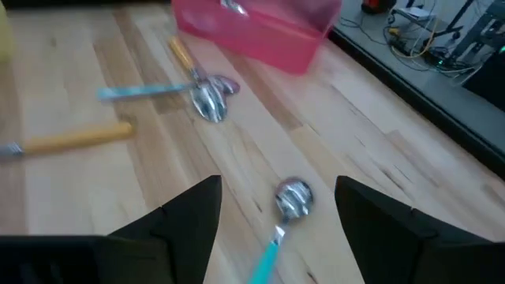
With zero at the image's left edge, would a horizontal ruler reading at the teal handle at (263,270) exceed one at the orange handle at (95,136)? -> yes
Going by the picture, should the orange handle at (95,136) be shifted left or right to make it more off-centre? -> left
